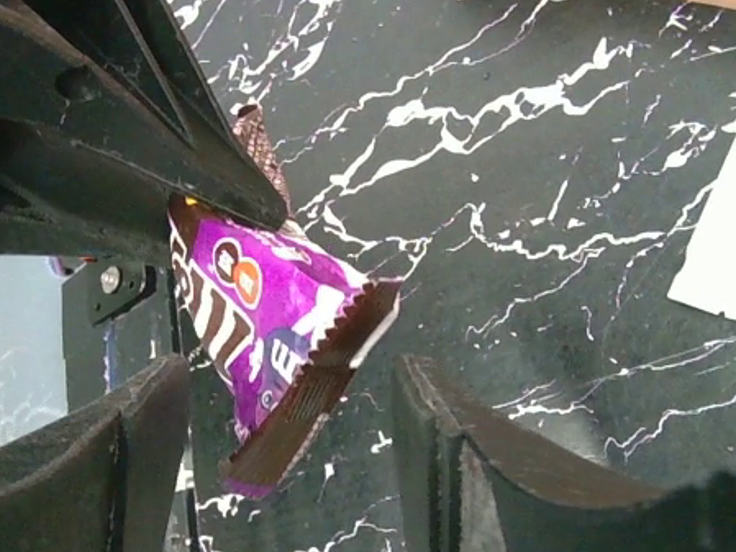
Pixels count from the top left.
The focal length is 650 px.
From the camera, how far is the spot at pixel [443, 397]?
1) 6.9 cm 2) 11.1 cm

2)

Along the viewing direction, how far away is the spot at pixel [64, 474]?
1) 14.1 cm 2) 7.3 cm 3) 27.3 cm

2)

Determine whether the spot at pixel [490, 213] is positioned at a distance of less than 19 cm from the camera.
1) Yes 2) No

2)

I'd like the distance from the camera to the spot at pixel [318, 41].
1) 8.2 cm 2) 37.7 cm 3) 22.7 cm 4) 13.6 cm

2)

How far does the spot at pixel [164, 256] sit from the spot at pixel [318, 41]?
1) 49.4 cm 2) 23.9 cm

2)

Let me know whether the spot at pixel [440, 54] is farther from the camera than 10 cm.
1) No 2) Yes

2)

